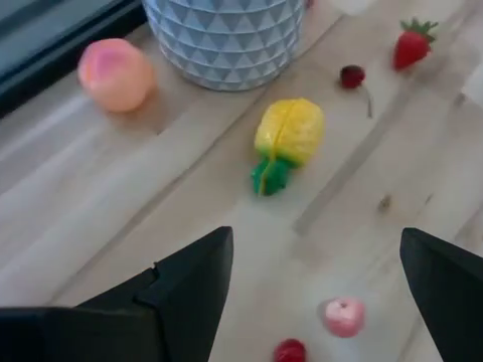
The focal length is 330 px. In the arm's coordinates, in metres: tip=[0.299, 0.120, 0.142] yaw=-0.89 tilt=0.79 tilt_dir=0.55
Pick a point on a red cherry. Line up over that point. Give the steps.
Red cherry: pixel (293, 346)
Spot straight below the gripper: (277, 291)
Error right in the picture ≈ 0.010 m
Error up in the picture ≈ -0.035 m
Picture right, in the arm's axes = (cos(yaw), sin(yaw)) = (cos(-0.89), sin(-0.89)) = (0.629, -0.777)
Picture up, in the arm's axes = (-sin(yaw), cos(yaw)) = (0.777, 0.629)
Move = error right × picture right + error up × picture up = 0.010 × (0.629, -0.777) + (-0.035) × (0.777, 0.629) = (-0.021, -0.030) m
Target = tip + move = (0.299, 0.120) + (-0.021, -0.030) = (0.278, 0.090) m
Distance to move = √((-0.021)² + (-0.030)²) = 0.037 m
Lined up before the move (within 0.02 m)? 0.037 ≥ 0.02, so no
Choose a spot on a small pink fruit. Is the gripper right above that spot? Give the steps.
Small pink fruit: pixel (344, 312)
Spot straight below the gripper: (277, 291)
Error right in the picture ≈ 0.043 m
Error up in the picture ≈ -0.015 m
Picture right, in the arm's axes = (cos(yaw), sin(yaw)) = (cos(-0.89), sin(-0.89)) = (0.629, -0.777)
Picture up, in the arm's axes = (-sin(yaw), cos(yaw)) = (0.777, 0.629)
Move = error right × picture right + error up × picture up = 0.043 × (0.629, -0.777) + (-0.015) × (0.777, 0.629) = (0.015, -0.043) m
Target = tip + move = (0.299, 0.120) + (0.015, -0.043) = (0.314, 0.077) m
Distance to move = √(0.015² + (-0.043)²) = 0.046 m
Lined up (within 0.02 m)? 0.046 ≥ 0.02, so no
